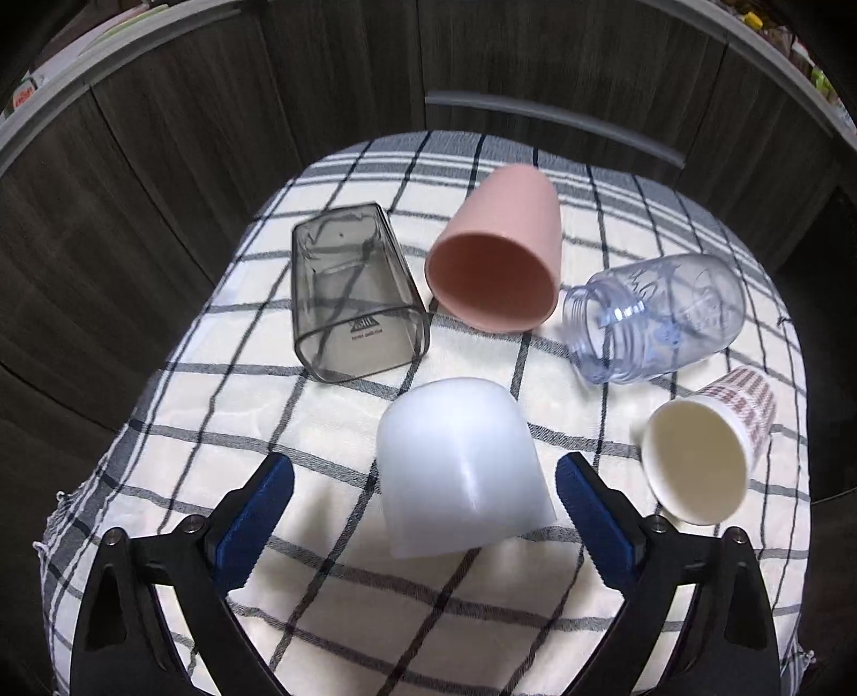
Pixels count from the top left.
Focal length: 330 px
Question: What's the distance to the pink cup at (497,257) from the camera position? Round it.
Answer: 7 inches

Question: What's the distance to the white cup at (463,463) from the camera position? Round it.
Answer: 4 inches

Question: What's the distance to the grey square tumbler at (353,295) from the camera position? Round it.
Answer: 6 inches

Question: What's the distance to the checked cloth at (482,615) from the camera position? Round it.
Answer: 5 inches

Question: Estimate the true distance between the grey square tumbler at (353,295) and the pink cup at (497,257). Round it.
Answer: 3 inches

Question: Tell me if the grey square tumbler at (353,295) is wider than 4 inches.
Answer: no

